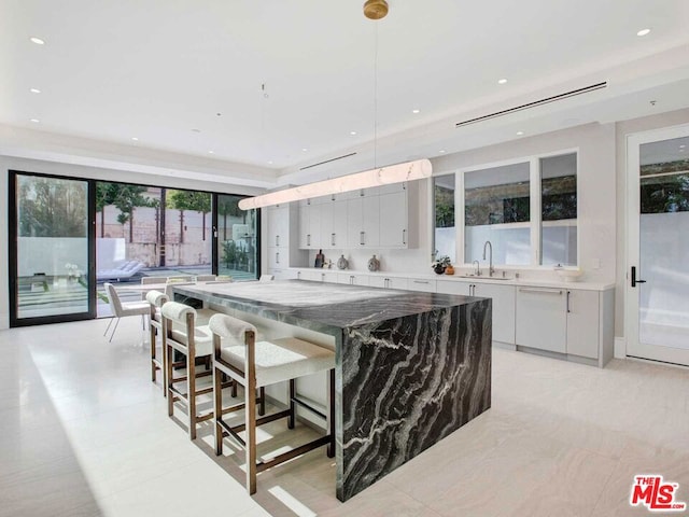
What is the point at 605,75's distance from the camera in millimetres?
3428

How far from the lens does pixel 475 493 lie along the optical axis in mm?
1916

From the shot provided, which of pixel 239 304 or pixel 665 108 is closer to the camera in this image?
pixel 239 304

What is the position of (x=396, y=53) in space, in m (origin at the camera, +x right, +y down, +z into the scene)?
(0.44, -1.74, 3.19)

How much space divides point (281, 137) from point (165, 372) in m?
3.66

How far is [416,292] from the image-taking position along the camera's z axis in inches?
127

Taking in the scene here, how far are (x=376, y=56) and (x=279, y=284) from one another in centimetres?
232

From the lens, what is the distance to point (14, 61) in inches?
129

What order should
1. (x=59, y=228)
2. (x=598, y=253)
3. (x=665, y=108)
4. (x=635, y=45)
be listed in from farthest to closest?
1. (x=59, y=228)
2. (x=598, y=253)
3. (x=665, y=108)
4. (x=635, y=45)

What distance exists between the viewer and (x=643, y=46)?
10.1ft

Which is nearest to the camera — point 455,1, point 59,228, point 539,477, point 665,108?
point 539,477

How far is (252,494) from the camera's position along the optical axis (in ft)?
6.29

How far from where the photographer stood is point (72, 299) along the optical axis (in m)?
6.37

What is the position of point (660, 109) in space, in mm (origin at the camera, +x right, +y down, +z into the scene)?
(3103, -1464, 3688)

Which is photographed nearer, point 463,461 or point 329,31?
point 463,461

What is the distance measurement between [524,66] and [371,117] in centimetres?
186

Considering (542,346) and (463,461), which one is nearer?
(463,461)

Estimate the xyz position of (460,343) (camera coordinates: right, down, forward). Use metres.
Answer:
(0.78, 0.57, 2.54)

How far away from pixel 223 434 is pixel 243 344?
84 centimetres

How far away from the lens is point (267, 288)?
3.58 m

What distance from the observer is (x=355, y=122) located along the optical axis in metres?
4.91

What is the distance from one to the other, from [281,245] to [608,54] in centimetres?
630

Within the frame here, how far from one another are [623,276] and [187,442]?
4.61m
